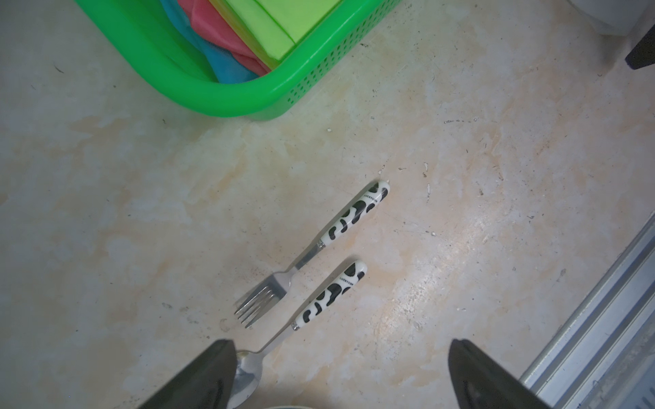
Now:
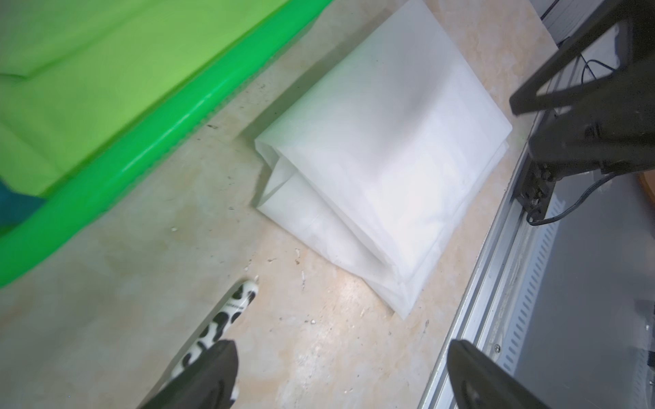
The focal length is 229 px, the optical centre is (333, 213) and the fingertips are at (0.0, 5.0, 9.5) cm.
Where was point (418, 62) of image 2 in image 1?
out of view
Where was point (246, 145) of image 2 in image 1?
[390, 62]
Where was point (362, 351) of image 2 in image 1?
[480, 276]
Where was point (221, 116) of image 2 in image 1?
[372, 35]
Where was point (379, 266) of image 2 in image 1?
[512, 194]
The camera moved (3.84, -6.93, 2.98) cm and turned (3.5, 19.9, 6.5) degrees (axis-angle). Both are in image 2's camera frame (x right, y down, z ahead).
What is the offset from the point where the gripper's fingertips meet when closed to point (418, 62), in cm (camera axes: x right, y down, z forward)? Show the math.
In image 1: out of view, so can't triangulate
Depth ~ 24.1 cm
Right of the camera ~ 9.0 cm
Down from the camera ~ -15.0 cm
From the fingertips = (right, down, depth) - fingertips = (9.0, -15.0, 24.1) - (0.0, 5.0, 9.5) = (9.0, -20.0, 14.6) cm
Would closing now pinch that exact spot? no
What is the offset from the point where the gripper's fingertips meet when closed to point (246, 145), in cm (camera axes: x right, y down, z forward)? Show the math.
In image 1: (390, 62)
Lens distortion: small, but non-square pixels can throw off triangulation
Depth ~ 21.0 cm
Right of the camera ~ -8.0 cm
Down from the camera ~ -5.8 cm
From the fingertips = (right, down, depth) - fingertips = (-8.0, -5.8, 21.0) - (0.0, 5.0, 9.5) = (-8.0, -10.8, 11.5) cm
Would closing now pinch that exact spot? no
